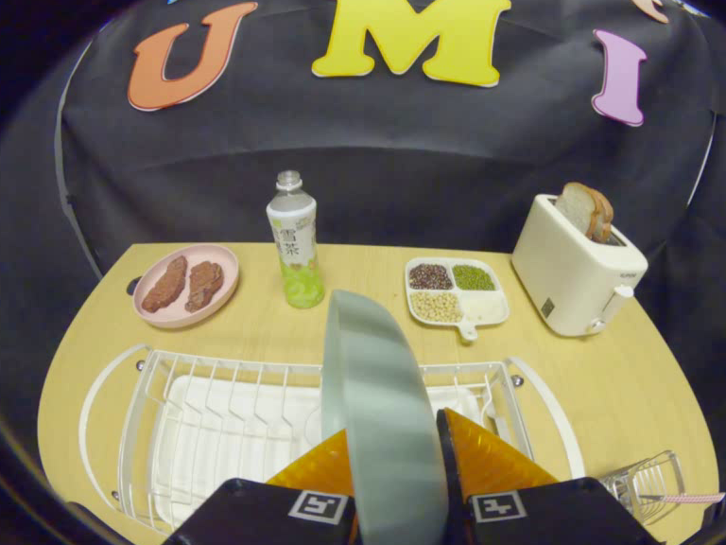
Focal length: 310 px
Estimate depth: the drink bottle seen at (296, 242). about 15.1 in
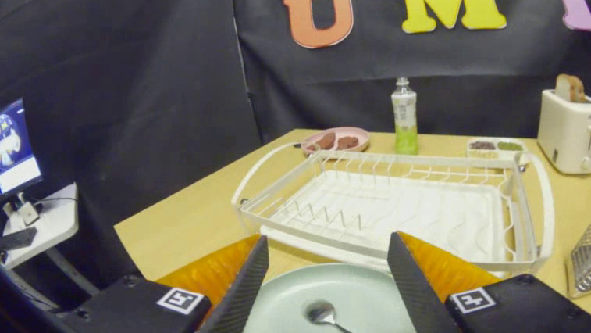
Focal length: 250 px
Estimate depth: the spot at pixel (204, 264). about 4.3 in
